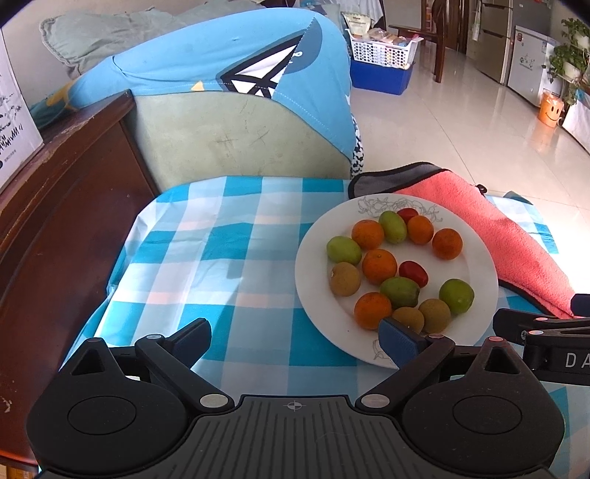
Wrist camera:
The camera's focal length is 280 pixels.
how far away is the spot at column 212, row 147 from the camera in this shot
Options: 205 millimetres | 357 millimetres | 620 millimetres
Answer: 357 millimetres
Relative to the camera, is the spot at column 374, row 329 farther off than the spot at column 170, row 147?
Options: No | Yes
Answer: No
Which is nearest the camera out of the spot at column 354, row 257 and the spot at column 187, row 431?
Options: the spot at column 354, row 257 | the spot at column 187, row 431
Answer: the spot at column 187, row 431
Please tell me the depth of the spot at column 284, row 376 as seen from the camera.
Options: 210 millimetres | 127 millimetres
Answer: 210 millimetres
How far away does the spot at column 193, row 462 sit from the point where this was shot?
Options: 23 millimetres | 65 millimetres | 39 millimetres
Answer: 39 millimetres
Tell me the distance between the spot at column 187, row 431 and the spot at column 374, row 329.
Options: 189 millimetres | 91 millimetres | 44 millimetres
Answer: 189 millimetres
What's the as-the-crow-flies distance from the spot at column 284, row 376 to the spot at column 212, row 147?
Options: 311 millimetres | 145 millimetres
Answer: 311 millimetres
